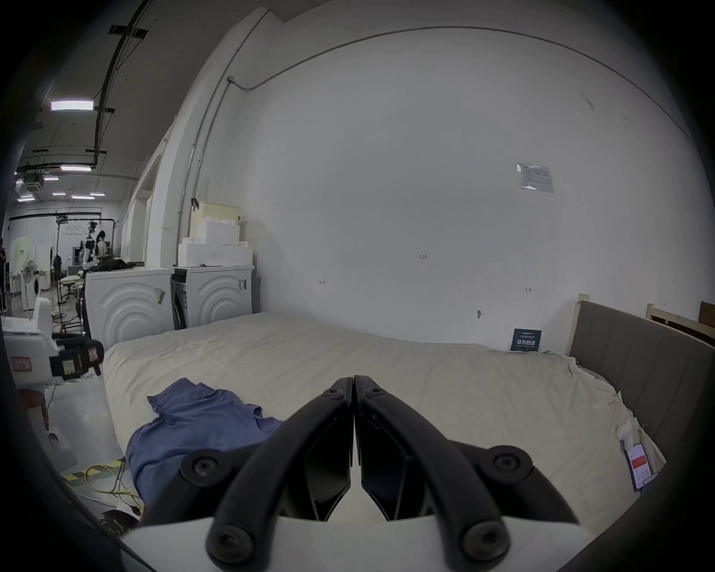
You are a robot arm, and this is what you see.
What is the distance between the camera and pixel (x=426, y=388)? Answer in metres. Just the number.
0.61
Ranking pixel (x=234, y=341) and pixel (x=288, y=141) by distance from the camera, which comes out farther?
pixel (x=288, y=141)
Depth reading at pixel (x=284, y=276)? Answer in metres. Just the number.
1.52
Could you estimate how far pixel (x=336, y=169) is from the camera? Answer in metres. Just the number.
1.28
